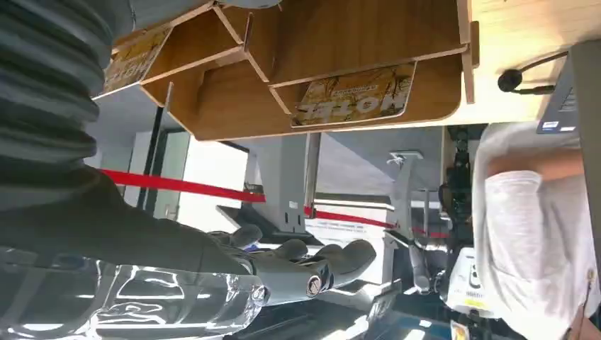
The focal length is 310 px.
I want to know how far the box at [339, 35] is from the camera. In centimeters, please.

15.6 cm

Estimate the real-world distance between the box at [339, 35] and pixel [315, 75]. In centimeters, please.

2.4 cm

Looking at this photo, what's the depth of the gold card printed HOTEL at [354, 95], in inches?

5.5 in

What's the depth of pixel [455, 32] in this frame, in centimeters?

12.7 cm

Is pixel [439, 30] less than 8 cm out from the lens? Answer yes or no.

no

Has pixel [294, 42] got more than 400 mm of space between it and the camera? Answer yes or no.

no

